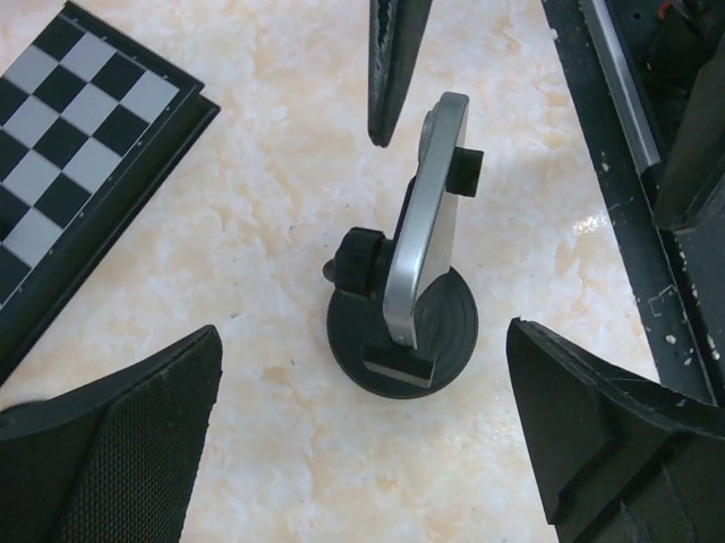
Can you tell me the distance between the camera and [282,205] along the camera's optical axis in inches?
15.90

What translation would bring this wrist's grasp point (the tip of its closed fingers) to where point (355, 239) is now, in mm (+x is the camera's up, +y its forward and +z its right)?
(31, 29, -5)

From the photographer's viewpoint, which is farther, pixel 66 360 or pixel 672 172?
pixel 66 360

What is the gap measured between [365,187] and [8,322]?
28.9cm

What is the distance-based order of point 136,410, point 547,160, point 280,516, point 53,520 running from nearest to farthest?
point 53,520 < point 136,410 < point 280,516 < point 547,160

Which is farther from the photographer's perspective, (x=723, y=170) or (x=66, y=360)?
(x=66, y=360)

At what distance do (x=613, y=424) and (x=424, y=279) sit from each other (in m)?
0.059

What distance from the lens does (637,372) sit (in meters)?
0.349

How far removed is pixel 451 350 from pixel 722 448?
292 millimetres

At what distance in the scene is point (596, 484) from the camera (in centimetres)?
9.4

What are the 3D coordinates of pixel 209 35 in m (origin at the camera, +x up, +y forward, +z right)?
(0.217, 0.449, -0.141)

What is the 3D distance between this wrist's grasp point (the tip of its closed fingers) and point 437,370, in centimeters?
21.3

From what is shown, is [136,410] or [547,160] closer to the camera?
[136,410]

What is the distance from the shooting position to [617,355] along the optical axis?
353 mm

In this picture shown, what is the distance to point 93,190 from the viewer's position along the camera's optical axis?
15.02 inches

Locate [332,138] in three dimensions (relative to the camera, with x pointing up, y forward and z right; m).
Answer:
(0.112, 0.413, -0.025)

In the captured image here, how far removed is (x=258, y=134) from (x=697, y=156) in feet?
1.198

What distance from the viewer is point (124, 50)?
408 millimetres

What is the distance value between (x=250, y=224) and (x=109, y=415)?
33.1 centimetres

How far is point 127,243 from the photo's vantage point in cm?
41.0

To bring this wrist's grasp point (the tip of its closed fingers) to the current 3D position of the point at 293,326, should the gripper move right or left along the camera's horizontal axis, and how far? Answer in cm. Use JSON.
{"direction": "left", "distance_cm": 5.5}

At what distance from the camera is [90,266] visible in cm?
40.4

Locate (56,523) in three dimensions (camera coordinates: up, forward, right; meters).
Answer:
(-0.035, 0.067, -0.042)

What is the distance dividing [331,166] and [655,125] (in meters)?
0.261

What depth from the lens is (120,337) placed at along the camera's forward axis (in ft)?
1.287

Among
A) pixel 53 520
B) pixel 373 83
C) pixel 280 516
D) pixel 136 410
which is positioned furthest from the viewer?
pixel 280 516

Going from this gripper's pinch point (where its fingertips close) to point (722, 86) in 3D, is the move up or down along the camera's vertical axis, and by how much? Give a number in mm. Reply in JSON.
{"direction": "up", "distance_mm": 61}
